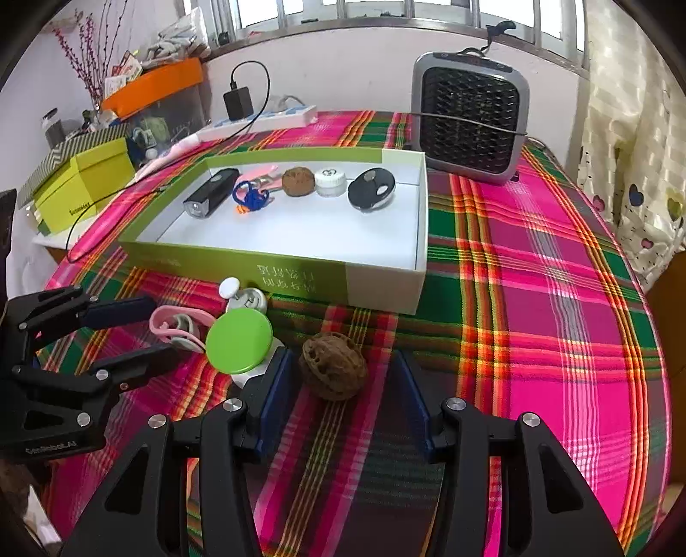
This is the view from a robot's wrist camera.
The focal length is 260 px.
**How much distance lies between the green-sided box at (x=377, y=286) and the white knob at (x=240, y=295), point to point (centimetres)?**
7.3 centimetres

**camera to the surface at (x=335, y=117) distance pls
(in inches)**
16.3 inches

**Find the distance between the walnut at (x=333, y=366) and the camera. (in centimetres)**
10.2 centimetres

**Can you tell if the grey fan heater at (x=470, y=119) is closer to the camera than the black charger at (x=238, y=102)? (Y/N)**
Y

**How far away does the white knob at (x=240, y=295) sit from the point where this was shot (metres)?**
0.136 metres

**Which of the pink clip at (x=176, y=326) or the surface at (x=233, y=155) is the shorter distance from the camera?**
the pink clip at (x=176, y=326)

